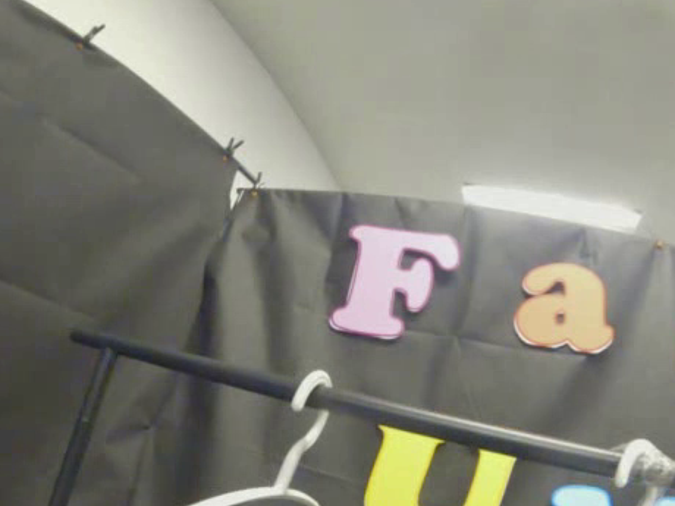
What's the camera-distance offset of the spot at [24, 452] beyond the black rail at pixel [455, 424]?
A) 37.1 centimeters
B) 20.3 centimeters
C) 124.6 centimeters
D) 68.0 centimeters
A) 37.1 centimeters

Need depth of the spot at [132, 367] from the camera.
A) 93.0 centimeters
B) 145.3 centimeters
A) 93.0 centimeters

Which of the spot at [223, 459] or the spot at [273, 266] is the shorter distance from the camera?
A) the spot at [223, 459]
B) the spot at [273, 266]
A) the spot at [223, 459]

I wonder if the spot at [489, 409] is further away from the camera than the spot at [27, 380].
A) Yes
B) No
A) Yes

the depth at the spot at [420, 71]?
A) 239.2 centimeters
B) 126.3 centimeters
A) 239.2 centimeters

